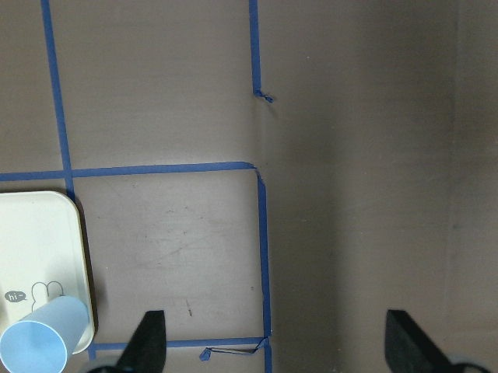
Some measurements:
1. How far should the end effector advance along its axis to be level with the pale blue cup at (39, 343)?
269 millimeters
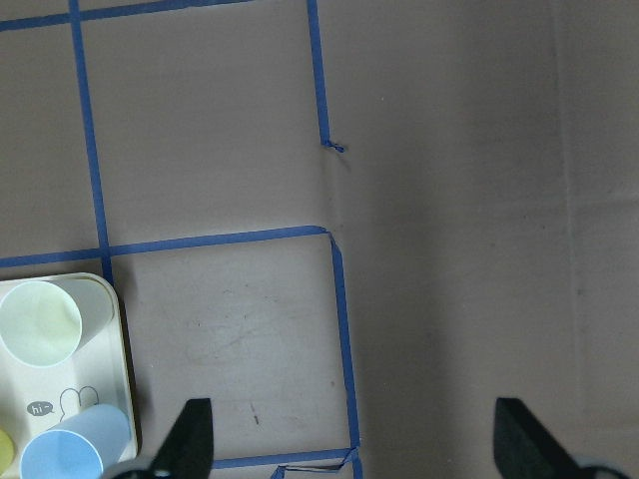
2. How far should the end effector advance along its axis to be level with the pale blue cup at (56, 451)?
274 millimeters
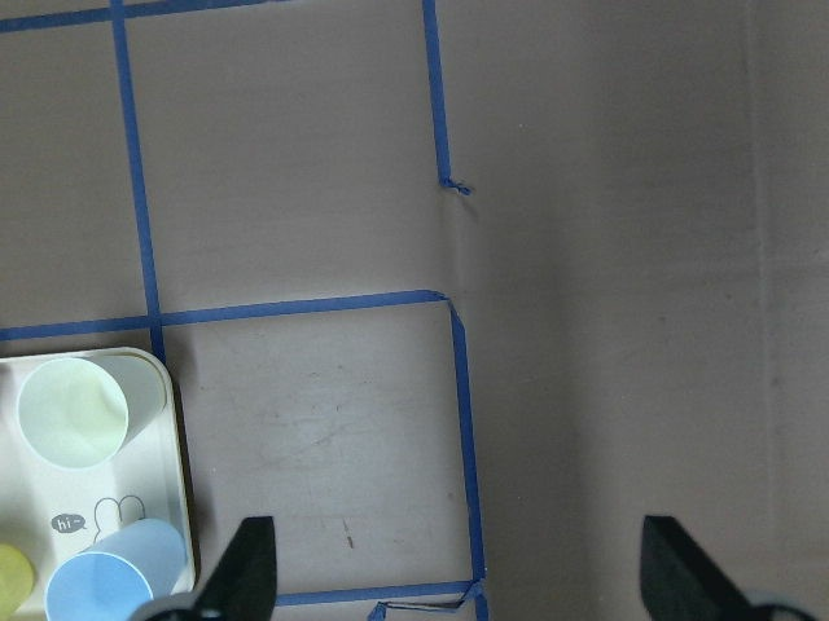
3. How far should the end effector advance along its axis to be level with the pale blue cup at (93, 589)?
273 millimeters
